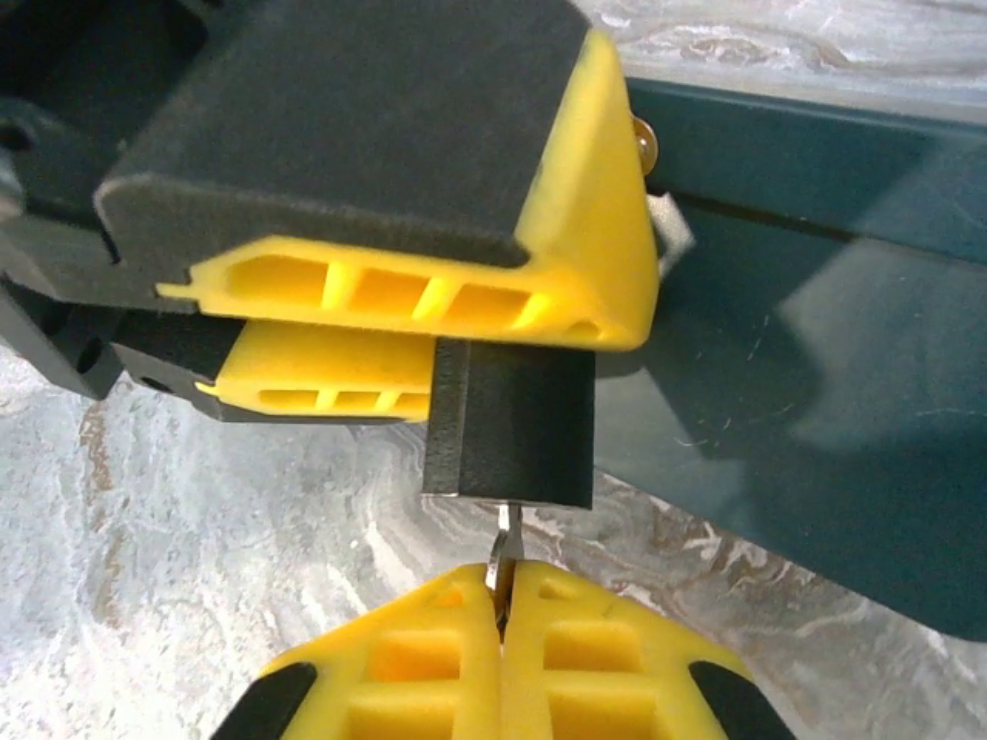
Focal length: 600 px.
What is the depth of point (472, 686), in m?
0.060
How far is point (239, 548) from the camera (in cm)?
18.6
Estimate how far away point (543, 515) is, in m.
0.176
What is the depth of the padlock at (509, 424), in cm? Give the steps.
Actual span ≈ 2.3 cm
Edges: (429, 418), (592, 431)
Span in the image = √((592 - 429)² + (431 - 418)²) = 164 px
Depth = focal length · actual span / span in the image = 600 · 2.3 / 164 = 8.4 cm
